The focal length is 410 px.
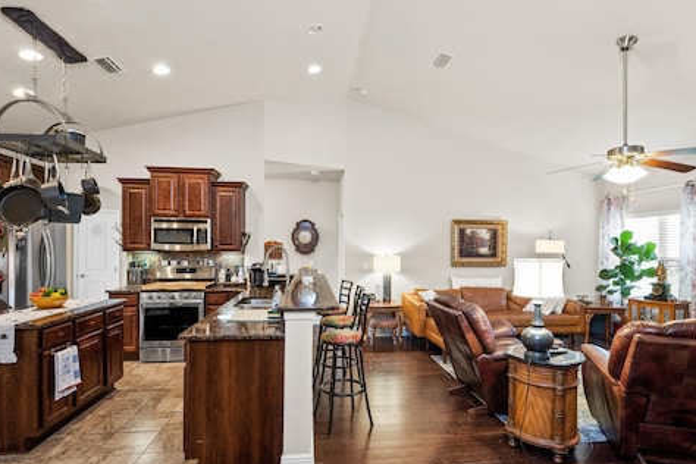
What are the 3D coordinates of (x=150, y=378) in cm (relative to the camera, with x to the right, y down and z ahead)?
(-214, 159, 450)

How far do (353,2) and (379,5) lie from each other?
1.05 feet

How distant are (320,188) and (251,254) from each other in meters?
2.26

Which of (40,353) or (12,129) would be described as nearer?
(40,353)

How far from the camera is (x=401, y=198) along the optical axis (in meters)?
6.80

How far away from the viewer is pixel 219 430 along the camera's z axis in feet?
8.63

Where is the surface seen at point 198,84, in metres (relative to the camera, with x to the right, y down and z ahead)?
(-1.85, -1.84, 5.11)

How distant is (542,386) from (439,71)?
3.69 meters

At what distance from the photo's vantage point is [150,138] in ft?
19.8

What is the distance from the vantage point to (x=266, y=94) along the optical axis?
19.8 ft

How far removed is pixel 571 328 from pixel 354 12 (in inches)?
199

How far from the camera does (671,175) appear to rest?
560 centimetres

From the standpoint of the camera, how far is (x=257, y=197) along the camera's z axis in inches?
244

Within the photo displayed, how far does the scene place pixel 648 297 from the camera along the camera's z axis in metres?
5.54

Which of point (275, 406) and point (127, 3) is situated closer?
point (275, 406)

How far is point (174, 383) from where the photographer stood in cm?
432

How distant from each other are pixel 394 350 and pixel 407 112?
3.76 m

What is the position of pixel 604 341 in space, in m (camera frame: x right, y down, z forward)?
(4.09, 1.74, 6.41)

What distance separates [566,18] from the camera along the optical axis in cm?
337

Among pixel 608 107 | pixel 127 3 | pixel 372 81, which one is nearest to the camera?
pixel 127 3

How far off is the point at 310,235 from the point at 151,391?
4.19 m

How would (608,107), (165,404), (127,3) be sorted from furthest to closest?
1. (608,107)
2. (165,404)
3. (127,3)
